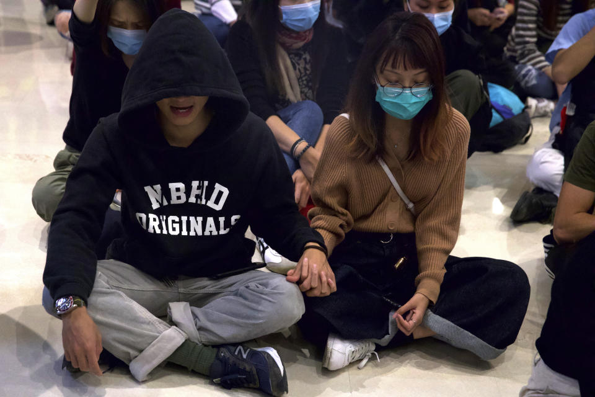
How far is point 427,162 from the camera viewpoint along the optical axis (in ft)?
6.55

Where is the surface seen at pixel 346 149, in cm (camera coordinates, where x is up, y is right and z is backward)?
(14, 14, -201)

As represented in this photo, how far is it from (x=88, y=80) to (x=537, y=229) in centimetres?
179

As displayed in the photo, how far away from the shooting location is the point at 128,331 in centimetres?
176

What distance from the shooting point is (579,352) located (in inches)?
58.0

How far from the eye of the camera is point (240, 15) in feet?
8.82

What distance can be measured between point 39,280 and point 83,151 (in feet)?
2.07

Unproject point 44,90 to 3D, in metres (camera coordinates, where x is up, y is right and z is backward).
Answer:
(0.60, -1.39, -3.83)

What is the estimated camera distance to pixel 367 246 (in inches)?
81.4

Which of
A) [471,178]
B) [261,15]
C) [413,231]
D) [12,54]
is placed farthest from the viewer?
[12,54]

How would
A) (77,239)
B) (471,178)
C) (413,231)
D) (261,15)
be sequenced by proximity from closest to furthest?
(77,239), (413,231), (261,15), (471,178)

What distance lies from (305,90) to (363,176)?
0.86 meters

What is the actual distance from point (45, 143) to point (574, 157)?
227 cm

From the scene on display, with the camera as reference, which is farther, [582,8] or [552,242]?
[582,8]

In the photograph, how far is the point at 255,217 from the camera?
6.43 feet

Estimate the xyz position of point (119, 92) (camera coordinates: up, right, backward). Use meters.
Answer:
(0.35, -0.59, -2.30)

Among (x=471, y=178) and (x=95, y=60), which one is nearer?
(x=95, y=60)

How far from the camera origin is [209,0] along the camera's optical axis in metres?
3.71

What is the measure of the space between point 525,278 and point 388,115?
0.62m

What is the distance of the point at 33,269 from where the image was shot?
2291 mm

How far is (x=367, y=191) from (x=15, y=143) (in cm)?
187

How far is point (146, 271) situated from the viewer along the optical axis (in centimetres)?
193

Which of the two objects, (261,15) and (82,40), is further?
(261,15)
